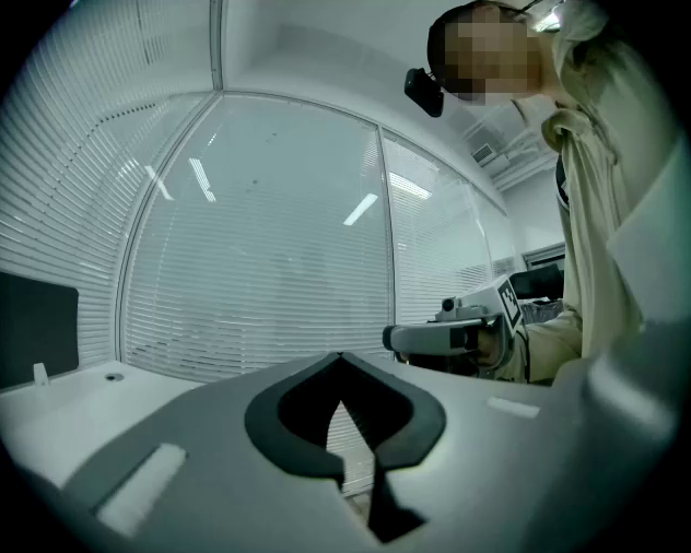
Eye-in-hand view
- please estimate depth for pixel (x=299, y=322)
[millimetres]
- Approx. 570 millimetres.
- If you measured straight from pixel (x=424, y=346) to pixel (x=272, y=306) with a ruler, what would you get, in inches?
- Approx. 20.8 inches.
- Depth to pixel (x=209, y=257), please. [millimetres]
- Approx. 491 millimetres.
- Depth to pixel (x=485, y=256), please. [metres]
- Approx. 1.136 metres.
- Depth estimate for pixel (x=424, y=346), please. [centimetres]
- Approx. 13.3 centimetres.
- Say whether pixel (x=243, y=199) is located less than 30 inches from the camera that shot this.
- Yep.
